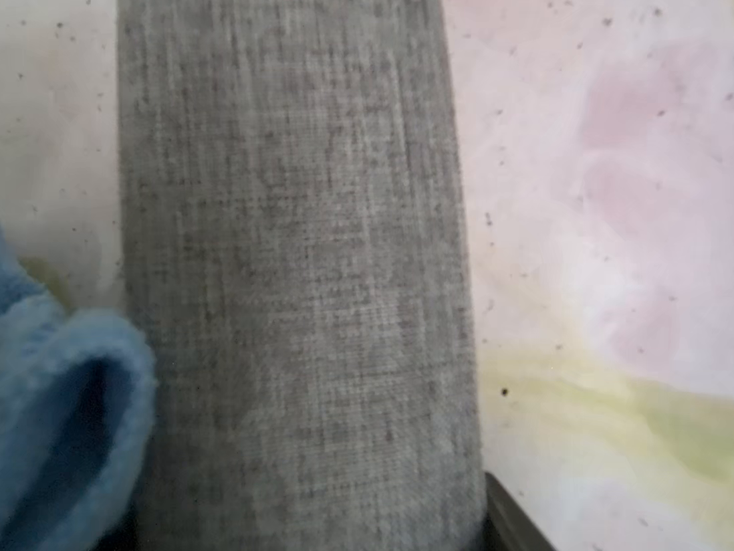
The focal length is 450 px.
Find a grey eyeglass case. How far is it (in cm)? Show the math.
Location: (295, 239)
Edge pixels: (124, 268), (466, 249)
Apparent span = sqrt((466 - 124)^2 + (268 - 249)^2) = 343 px
True span: about 5.6 cm
Depth = focal length * true span / apparent span = 450 * 5.6 / 343 = 7.3 cm
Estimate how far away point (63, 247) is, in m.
0.123
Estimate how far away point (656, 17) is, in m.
0.104
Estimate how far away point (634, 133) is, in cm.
10.3
